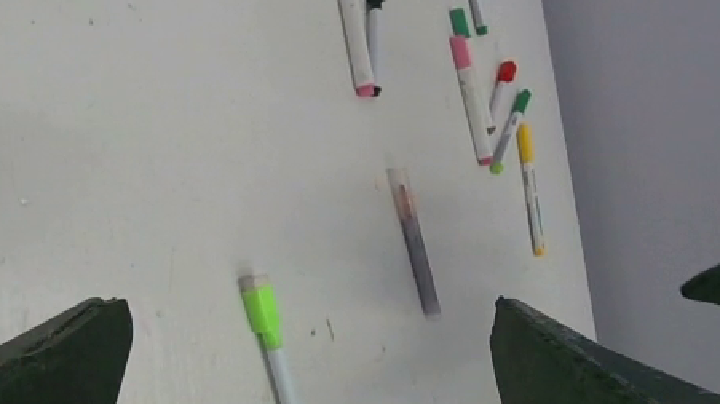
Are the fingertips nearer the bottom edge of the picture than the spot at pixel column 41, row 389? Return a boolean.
false

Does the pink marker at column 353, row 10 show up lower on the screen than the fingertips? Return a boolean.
false

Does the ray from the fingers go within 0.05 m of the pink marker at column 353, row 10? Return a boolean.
false

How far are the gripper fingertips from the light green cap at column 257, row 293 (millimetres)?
190 mm

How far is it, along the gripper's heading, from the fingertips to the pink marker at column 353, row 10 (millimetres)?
333 mm

